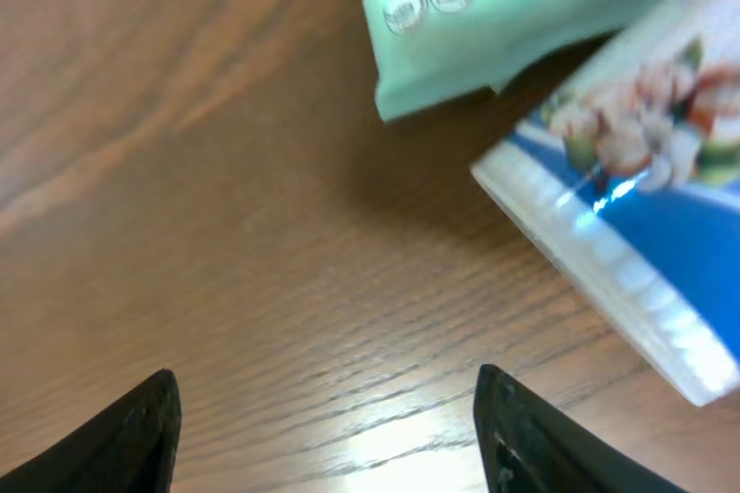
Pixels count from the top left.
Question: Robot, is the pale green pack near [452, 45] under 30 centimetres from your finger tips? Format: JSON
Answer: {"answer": true}

